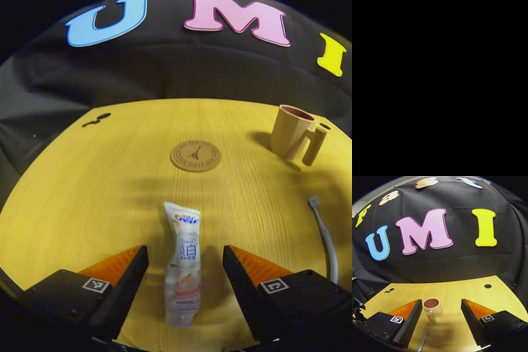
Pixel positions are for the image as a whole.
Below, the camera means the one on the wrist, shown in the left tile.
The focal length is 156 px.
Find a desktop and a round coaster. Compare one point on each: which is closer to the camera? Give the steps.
Desktop: pixel (80, 191), depth ~ 22.0 cm
Round coaster: pixel (195, 155), depth ~ 27.4 cm
Depths: 22.0 < 27.4
Closer: desktop
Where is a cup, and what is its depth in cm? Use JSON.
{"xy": [296, 134], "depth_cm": 22.7}
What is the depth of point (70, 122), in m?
0.488
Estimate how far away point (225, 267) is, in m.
0.127
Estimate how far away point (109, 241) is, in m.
0.165
